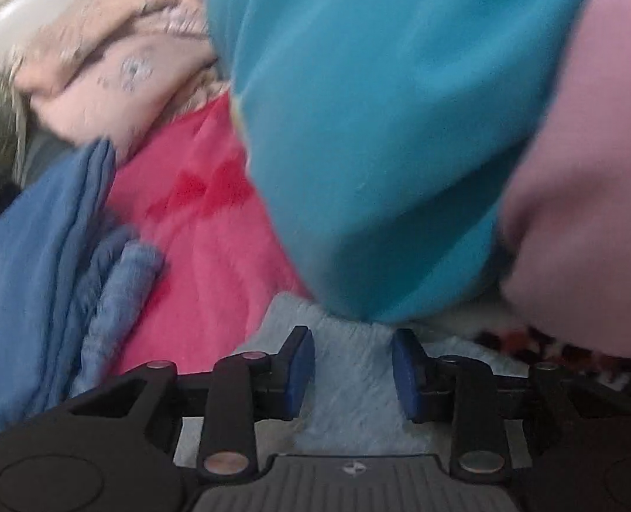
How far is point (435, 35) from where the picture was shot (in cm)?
7.5

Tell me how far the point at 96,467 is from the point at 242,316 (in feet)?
0.395

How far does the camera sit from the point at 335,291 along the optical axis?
0.416 feet

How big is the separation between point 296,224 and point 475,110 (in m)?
0.066

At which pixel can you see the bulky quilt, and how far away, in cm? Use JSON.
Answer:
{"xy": [388, 66], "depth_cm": 8.5}

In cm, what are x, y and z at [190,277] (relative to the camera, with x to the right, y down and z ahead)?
(-5.8, 1.0, 20.0)

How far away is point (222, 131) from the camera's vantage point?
0.290 metres

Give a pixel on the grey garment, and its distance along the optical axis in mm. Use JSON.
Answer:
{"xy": [353, 394], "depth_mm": 122}

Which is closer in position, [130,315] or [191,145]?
[130,315]

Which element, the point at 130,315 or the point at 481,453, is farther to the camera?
the point at 130,315

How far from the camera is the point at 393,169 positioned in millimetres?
93

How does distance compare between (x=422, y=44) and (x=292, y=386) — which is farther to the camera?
(x=292, y=386)

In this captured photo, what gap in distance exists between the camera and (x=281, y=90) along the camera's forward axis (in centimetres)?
11.8

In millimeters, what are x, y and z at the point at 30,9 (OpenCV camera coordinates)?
(-405, -329, 438)

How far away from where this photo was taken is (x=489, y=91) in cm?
7.2

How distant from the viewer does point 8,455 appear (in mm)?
53

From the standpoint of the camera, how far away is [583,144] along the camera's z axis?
0.060 metres

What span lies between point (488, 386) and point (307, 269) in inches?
2.63

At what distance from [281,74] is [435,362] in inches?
3.48
